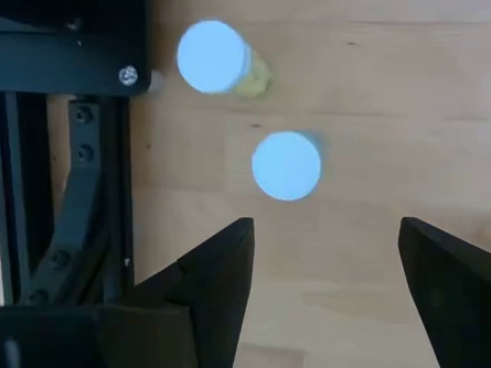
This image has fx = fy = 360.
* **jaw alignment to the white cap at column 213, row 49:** left 3.9 centimeters, up 5.3 centimeters
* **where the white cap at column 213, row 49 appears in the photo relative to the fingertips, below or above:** above
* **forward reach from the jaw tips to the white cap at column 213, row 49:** 4.6 centimeters
